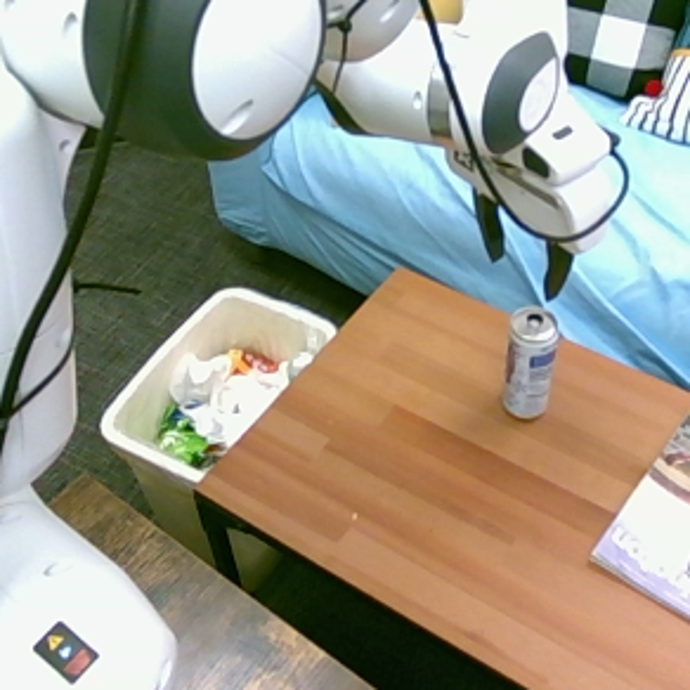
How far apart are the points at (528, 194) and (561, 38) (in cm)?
15.2
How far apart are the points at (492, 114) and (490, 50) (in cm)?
4.6
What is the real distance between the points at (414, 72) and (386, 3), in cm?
21.5
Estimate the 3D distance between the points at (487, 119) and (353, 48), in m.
0.20
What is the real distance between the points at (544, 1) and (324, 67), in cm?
18.2
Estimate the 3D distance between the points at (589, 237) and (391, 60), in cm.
24.2
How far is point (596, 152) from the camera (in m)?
0.79
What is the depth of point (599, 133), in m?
0.80
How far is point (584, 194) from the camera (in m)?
0.80
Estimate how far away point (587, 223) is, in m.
0.81
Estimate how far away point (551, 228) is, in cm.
85.4
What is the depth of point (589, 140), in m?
0.79
